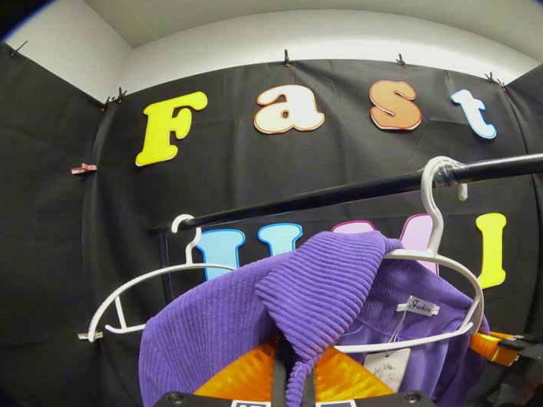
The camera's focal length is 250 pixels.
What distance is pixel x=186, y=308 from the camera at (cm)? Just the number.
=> 13.7
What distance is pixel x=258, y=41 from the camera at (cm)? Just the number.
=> 106.7
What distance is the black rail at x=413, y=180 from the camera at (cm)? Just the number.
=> 18.0
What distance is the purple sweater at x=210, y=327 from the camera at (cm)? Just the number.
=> 13.4
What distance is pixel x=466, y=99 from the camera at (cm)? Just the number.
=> 71.6
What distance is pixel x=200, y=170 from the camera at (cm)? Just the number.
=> 78.6
